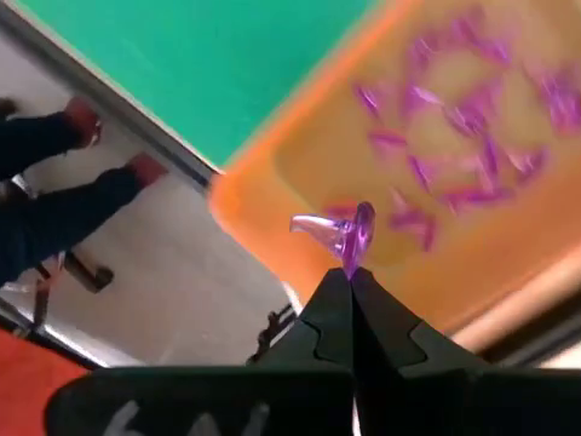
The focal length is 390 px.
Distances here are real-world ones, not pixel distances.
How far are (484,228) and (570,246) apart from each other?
48 mm

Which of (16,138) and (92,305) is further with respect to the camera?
(92,305)

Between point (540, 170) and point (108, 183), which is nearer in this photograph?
point (540, 170)

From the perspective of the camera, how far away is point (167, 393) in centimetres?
3.5

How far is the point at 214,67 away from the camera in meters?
0.227

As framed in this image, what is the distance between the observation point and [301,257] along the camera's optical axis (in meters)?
0.229

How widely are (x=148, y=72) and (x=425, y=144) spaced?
16.6cm

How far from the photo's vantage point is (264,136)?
17.4 centimetres

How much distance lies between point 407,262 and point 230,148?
0.133m

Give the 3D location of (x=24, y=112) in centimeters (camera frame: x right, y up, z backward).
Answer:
(-74.1, 29.6, -112.8)

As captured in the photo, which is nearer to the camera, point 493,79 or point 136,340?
point 493,79

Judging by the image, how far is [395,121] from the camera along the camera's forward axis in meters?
0.214

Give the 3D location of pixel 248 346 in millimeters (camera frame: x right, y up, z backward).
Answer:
(-150, -470, -1438)

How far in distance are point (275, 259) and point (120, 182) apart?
39.22 inches

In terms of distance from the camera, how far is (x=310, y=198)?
24.4 cm

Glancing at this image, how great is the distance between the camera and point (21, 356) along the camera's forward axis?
1.472 meters

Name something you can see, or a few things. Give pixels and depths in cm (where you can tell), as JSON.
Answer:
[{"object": "shallow orange bin", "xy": [286, 159], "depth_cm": 23.5}, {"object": "small translucent purple trinket", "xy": [345, 230]}]

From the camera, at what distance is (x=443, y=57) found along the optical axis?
0.197m
